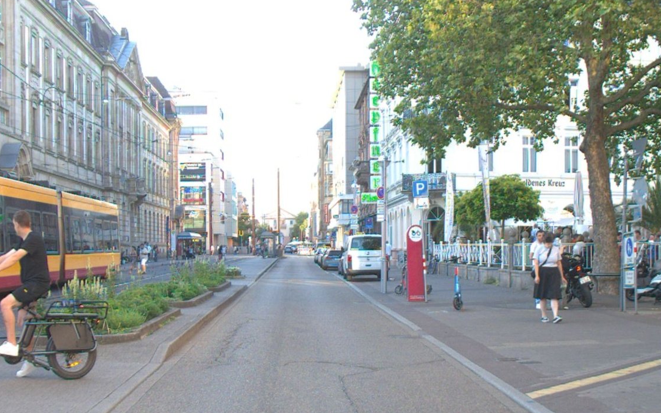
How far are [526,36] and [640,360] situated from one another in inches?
529

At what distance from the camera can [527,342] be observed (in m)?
15.4

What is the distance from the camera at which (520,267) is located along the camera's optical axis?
3493 centimetres

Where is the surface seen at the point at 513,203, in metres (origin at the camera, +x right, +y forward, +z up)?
(7.23, 37.72, 0.10)

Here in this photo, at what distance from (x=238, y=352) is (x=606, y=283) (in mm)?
14604

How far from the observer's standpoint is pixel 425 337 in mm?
16883

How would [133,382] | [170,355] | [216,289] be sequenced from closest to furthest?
[133,382]
[170,355]
[216,289]

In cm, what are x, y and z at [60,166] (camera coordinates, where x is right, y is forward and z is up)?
(-1958, 6888, 276)

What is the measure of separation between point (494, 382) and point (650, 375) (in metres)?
1.88

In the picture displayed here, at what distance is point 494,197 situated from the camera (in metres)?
37.9

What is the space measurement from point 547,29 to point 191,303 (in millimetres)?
9703

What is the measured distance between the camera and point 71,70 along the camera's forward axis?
241ft

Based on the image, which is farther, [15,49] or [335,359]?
[15,49]

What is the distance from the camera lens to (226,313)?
22.6 meters

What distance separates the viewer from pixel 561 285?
861 inches

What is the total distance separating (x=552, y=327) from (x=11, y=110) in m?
44.8

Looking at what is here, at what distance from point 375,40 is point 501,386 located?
16.3 meters

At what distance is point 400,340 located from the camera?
1610 centimetres

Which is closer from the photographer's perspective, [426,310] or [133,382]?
[133,382]

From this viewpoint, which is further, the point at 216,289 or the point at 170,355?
the point at 216,289

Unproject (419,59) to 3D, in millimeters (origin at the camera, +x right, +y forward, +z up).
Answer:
(2363, 25576, 3744)

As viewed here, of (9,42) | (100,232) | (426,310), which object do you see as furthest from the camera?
(9,42)

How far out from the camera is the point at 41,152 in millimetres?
63528
